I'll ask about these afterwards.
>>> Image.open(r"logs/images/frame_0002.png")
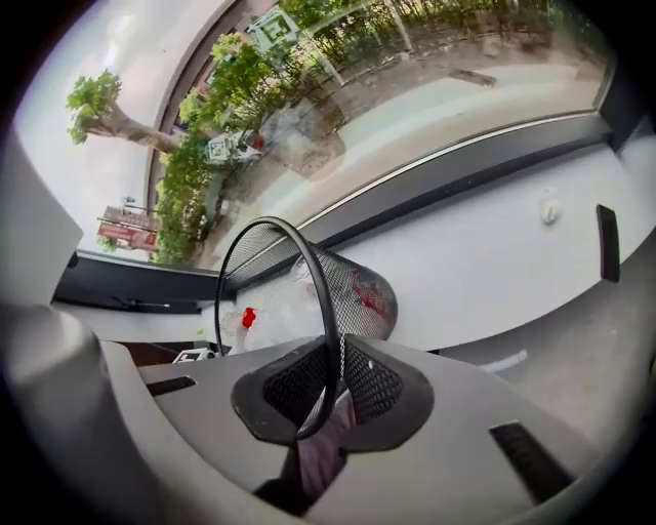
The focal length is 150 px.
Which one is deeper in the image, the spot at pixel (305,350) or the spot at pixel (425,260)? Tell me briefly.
The spot at pixel (425,260), I'd say.
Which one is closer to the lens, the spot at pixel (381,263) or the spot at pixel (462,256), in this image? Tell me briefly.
The spot at pixel (462,256) is closest.
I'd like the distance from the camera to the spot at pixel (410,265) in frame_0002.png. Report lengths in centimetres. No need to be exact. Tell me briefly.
It's roughly 31cm from the lens.
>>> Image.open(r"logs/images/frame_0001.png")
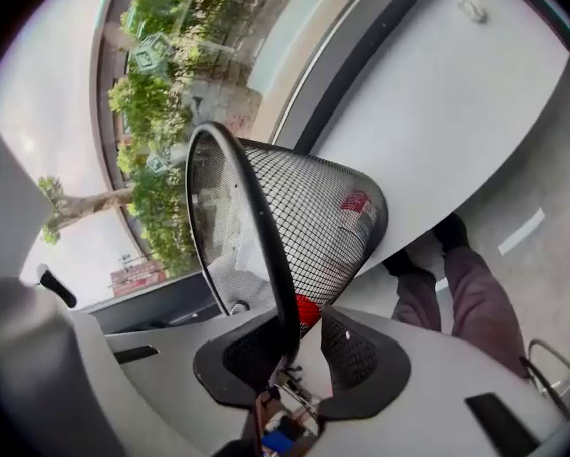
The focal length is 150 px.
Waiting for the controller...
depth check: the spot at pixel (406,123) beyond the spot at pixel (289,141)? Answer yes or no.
No.
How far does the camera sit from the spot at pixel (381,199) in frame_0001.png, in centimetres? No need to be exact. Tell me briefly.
I'd estimate 22cm.
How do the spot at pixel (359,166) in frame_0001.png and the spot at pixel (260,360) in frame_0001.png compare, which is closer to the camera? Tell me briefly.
The spot at pixel (260,360) in frame_0001.png is nearer the lens.
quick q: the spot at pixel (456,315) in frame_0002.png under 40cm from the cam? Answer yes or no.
Yes.
